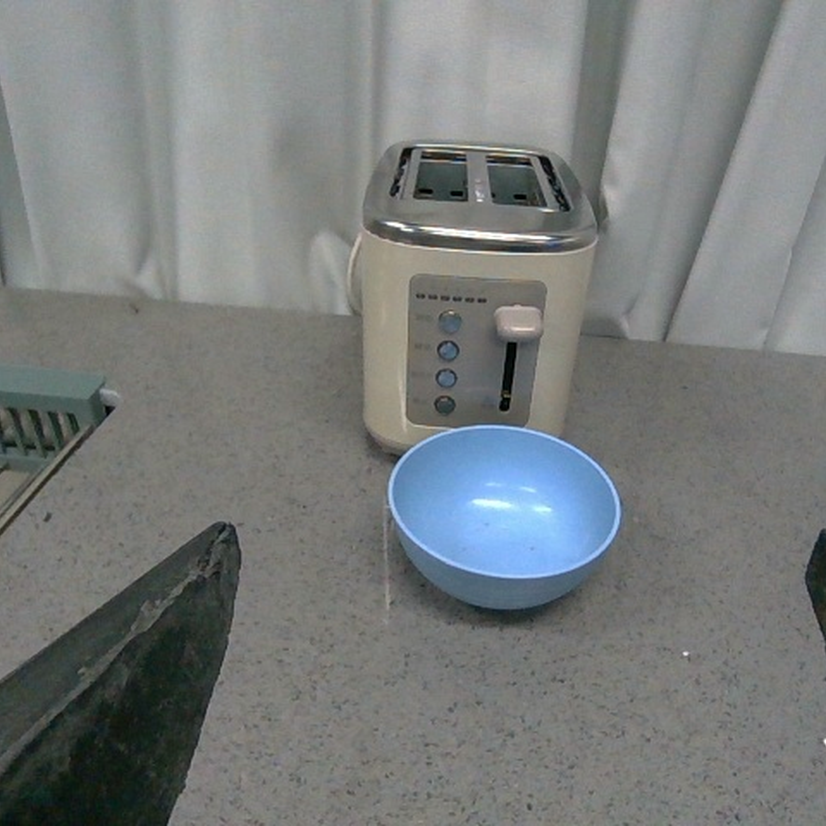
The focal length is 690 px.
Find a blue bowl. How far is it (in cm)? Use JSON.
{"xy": [506, 515], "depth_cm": 46.0}
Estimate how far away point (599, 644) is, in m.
0.384
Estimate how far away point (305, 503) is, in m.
0.471
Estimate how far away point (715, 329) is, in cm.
69.9
